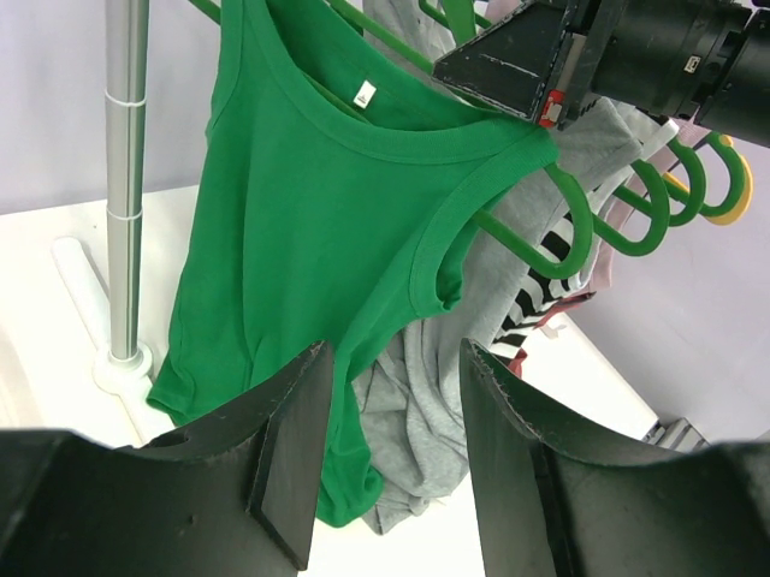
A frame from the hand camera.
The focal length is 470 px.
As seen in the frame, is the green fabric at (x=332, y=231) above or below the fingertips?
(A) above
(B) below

A

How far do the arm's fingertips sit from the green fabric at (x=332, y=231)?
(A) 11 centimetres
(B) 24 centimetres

B

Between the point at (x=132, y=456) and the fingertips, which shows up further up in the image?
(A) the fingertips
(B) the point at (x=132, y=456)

A

